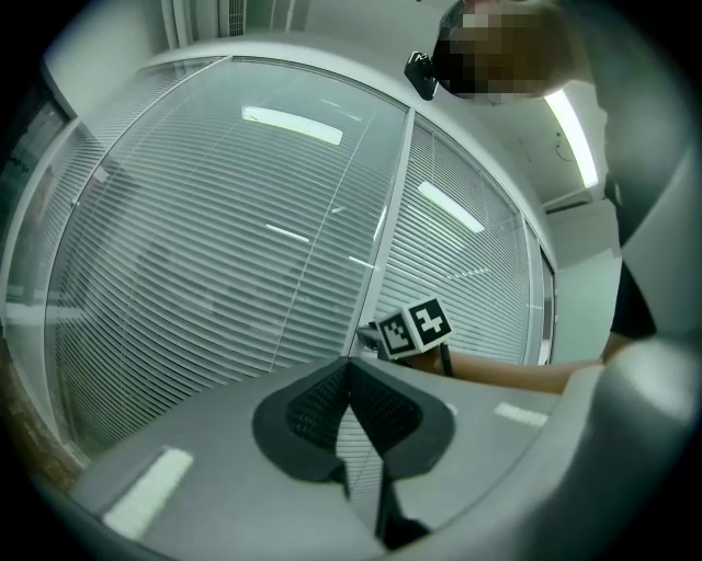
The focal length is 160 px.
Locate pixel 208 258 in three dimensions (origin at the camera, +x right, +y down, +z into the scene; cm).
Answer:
(-31.7, -4.8, 29.8)

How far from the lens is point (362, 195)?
0.45 metres

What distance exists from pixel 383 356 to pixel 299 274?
0.24 metres

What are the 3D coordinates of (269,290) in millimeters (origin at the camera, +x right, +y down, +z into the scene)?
(-180, 25, 337)

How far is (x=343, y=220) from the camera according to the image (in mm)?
419

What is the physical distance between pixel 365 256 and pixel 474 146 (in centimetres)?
129.0

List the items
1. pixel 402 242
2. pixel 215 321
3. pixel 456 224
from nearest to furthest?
pixel 215 321, pixel 402 242, pixel 456 224

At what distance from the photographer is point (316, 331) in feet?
1.18

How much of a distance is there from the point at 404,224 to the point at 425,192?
19.8cm

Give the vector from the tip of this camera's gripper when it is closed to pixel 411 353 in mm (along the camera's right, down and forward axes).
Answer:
(64, 36, 74)

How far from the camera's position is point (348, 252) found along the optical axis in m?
0.41

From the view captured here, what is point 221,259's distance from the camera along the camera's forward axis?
0.31m

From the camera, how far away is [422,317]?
0.637ft

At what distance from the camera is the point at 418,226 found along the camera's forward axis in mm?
503

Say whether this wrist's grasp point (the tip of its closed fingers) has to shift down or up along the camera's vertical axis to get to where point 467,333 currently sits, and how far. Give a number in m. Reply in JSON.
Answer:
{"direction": "down", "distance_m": 0.140}

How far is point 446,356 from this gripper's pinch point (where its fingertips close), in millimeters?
137

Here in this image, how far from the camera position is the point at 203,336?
0.27 meters

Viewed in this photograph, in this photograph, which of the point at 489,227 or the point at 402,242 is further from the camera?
the point at 489,227

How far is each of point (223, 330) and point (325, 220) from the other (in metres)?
0.35

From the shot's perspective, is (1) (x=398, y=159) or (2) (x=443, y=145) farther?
(2) (x=443, y=145)

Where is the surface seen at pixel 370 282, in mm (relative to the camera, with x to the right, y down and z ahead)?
(44, 6, 403)

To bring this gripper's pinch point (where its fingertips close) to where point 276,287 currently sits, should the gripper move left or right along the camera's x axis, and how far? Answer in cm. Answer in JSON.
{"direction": "left", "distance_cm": 17.2}

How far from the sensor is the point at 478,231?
0.62m

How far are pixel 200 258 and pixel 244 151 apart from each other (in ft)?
1.06

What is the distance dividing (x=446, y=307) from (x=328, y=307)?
1.243ft

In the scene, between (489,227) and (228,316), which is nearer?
(228,316)

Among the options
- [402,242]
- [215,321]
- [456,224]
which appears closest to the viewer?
[215,321]
